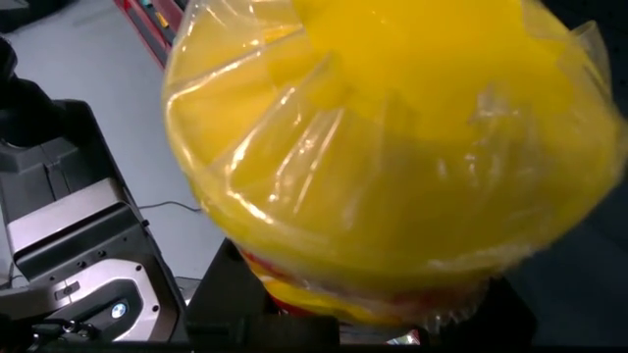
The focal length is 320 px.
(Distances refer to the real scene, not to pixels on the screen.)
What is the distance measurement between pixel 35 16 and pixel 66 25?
0.251m

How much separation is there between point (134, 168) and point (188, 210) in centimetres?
36.2

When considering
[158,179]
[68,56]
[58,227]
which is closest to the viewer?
[58,227]

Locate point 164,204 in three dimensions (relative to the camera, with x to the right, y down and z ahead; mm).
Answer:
(-633, 106, 1374)

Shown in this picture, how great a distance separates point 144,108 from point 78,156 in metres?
1.268

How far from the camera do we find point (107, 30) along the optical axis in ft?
6.142

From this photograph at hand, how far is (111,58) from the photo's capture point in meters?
1.773

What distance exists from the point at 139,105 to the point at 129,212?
4.540 feet

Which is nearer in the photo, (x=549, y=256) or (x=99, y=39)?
(x=549, y=256)

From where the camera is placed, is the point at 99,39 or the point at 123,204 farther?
the point at 99,39

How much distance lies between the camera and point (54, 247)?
406 millimetres

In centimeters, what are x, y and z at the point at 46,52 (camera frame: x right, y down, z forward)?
(-152.6, -73.3, 183.9)

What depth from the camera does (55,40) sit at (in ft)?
6.157

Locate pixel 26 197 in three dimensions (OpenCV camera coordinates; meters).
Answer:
(-0.391, 0.024, 0.438)

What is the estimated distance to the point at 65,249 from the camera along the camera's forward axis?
40.9 cm

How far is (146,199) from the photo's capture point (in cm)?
139.2

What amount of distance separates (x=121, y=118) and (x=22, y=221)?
4.441 ft

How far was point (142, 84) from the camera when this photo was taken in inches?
65.87

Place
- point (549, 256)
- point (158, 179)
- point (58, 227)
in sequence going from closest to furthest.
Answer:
point (549, 256) → point (58, 227) → point (158, 179)

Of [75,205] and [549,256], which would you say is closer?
[549,256]

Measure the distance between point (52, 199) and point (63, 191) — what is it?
0.016 metres

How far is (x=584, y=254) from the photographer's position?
25.1cm

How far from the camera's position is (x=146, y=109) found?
5.267 feet
